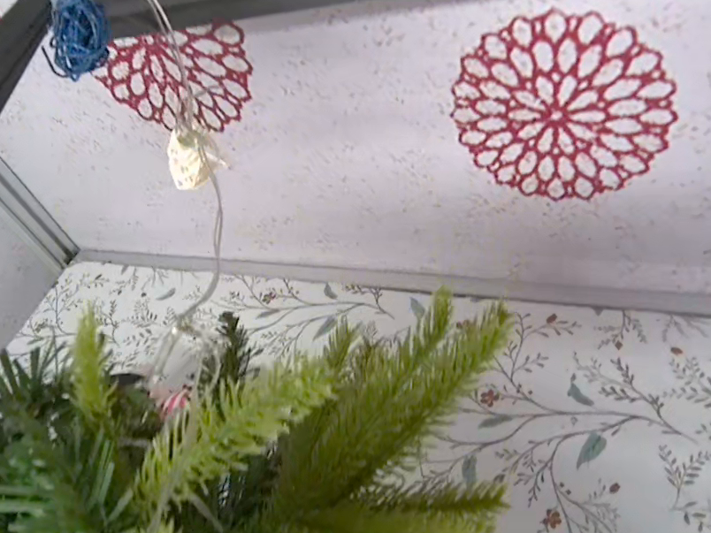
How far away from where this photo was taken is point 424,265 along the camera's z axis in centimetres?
66.6

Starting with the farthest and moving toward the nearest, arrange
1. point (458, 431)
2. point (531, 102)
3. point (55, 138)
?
point (55, 138)
point (458, 431)
point (531, 102)

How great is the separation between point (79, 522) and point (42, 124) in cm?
66.5

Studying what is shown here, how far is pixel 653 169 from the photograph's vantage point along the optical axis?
47.8 centimetres

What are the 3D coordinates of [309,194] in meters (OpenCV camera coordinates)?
(-0.049, -0.074, 0.647)

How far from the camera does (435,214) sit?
1.981 ft

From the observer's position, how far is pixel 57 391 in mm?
202

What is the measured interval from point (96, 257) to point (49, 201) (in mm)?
98

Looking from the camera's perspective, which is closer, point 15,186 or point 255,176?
point 255,176

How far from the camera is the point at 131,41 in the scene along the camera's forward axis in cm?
57.8

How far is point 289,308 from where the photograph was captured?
67.8 centimetres

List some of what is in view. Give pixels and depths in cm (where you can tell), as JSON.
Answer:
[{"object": "cream ball", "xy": [194, 157]}, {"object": "blue ball", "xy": [77, 31], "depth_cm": 24.1}]

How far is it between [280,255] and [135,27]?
0.372m

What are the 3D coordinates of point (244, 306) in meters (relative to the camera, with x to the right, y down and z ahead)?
(-0.131, 0.043, 0.702)

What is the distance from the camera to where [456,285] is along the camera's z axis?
0.629 meters

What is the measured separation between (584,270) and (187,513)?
1.588 ft

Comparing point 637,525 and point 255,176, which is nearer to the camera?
point 637,525

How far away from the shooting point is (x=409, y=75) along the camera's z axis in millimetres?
499
